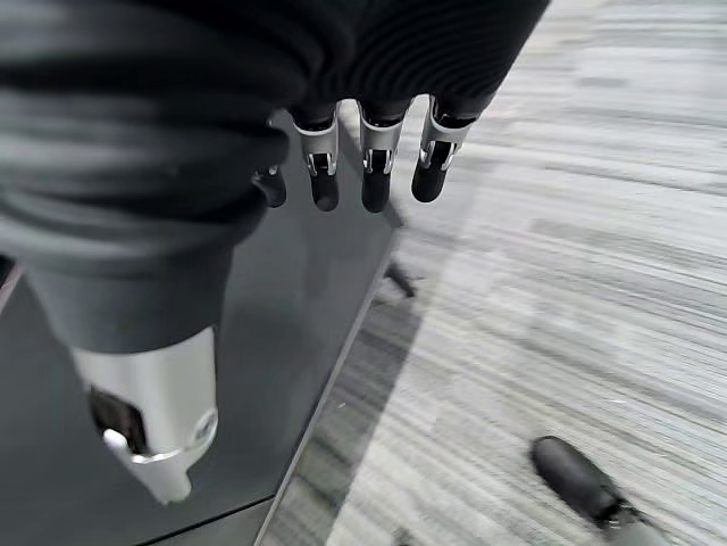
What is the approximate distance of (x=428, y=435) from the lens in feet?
2.067

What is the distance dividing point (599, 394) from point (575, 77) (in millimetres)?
632

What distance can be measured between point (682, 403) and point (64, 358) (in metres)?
0.720

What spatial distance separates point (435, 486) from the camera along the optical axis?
600 millimetres

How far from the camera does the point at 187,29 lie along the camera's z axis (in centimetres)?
4.7

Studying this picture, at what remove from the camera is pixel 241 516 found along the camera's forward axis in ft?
1.333

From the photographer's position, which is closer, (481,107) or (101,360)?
(101,360)

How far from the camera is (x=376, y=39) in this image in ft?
0.228

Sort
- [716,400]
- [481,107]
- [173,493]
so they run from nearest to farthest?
1. [173,493]
2. [481,107]
3. [716,400]

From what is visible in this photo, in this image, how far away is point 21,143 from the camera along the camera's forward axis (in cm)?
4.7

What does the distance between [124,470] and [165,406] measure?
0.808 ft

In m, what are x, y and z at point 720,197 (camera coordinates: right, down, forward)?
(0.603, -0.147, 0.568)

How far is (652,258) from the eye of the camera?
582mm

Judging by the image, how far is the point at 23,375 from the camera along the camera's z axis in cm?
18.8

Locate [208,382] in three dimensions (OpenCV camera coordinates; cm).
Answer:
(-3.0, 2.1, 7.9)

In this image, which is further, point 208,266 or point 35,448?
point 35,448

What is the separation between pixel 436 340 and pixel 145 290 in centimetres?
65.9

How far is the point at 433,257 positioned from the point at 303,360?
0.439 metres

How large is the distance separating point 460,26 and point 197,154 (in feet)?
0.186

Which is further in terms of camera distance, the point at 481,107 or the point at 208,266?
the point at 481,107

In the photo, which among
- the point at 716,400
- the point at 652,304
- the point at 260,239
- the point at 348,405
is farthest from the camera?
the point at 348,405

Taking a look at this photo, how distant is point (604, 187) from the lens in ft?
2.125

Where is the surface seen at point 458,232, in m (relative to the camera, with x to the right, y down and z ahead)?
(0.231, -0.116, 0.735)
